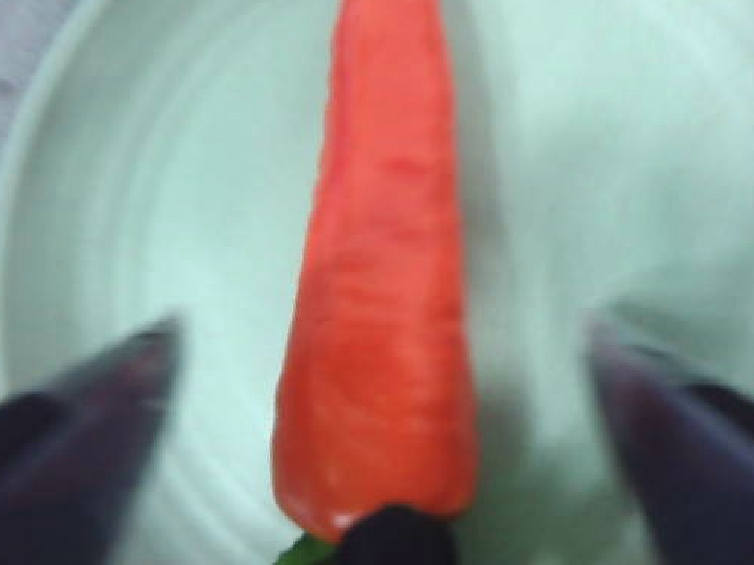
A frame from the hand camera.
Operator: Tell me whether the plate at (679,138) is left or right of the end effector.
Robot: Right.
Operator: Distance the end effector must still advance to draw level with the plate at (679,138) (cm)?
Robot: Approximately 3.1 centimeters.
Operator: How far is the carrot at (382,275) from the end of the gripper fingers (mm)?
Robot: Approximately 15 millimeters.
